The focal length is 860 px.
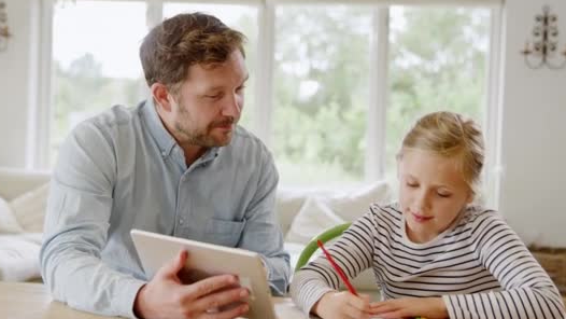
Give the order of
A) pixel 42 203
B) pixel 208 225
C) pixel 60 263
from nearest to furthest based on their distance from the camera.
pixel 60 263
pixel 208 225
pixel 42 203

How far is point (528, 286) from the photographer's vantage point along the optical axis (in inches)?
63.1

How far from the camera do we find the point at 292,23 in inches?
218

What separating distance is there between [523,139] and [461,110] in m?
0.44

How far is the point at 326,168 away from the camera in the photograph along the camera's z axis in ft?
18.3

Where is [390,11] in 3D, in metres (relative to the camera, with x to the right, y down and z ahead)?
(0.68, -0.94, 5.47)

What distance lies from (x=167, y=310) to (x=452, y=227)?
27.2 inches

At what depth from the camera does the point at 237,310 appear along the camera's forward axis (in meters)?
1.43

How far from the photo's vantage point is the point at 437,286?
183cm

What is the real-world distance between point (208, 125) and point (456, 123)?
0.54 meters

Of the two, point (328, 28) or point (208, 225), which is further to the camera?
point (328, 28)

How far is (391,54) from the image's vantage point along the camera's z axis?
551 cm

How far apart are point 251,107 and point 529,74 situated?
1742 mm

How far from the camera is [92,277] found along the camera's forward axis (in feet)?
5.11

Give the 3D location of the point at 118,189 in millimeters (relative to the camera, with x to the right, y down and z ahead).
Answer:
(-362, 65, 1889)

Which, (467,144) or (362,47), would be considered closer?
(467,144)

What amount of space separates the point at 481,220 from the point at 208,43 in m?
0.69

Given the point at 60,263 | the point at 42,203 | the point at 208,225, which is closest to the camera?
the point at 60,263

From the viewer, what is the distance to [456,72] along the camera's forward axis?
548 cm

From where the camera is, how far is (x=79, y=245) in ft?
5.55

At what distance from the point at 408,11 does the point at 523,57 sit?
2.54ft

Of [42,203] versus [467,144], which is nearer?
[467,144]

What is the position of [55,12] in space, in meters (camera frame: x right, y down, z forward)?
(-1.51, -0.97, 5.66)
